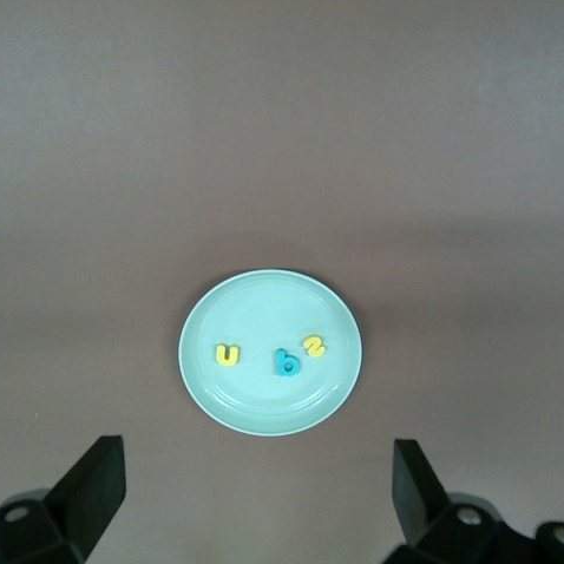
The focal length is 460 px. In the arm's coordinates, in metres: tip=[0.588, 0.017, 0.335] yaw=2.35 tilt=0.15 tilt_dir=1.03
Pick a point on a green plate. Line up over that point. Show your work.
Green plate: at (267, 294)
Where the gripper would land: (267, 257)
Gap right in the image ≈ -0.001 m
Gap up in the image ≈ -0.040 m
Image right, in the arm's axes = (cos(yaw), sin(yaw)) = (cos(2.35), sin(2.35)) = (-0.703, 0.711)
Image up, in the arm's axes = (-sin(yaw), cos(yaw)) = (-0.711, -0.703)
Move = gap right × image right + gap up × image up = -0.001 × (-0.703, 0.711) + (-0.040) × (-0.711, -0.703) = (0.029, 0.027) m
Target = tip + move = (0.588, 0.017) + (0.029, 0.027) = (0.617, 0.044) m
Length of the move = √(0.029² + 0.027²) = 0.040 m
Lined up to begin with (within 0.02 m)? 0.040 ≥ 0.02, so no
